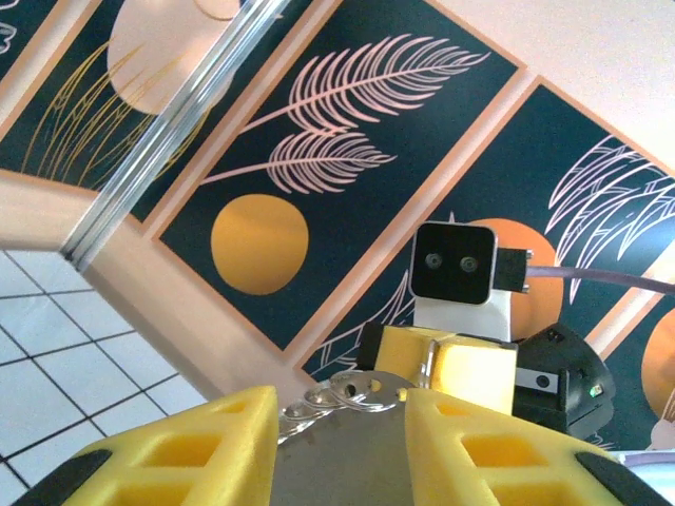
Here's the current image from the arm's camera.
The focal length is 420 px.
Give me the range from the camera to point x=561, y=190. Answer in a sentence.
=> In this image, the depth of point x=561, y=190 is roughly 653 mm.
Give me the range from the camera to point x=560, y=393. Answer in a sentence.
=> In this image, the depth of point x=560, y=393 is roughly 197 mm.
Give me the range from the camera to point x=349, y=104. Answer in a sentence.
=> In this image, the depth of point x=349, y=104 is roughly 708 mm.
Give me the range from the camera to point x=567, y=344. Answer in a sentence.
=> In this image, the depth of point x=567, y=344 is roughly 264 mm.
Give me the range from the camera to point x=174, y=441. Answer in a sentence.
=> In this image, the depth of point x=174, y=441 is roughly 71 mm.
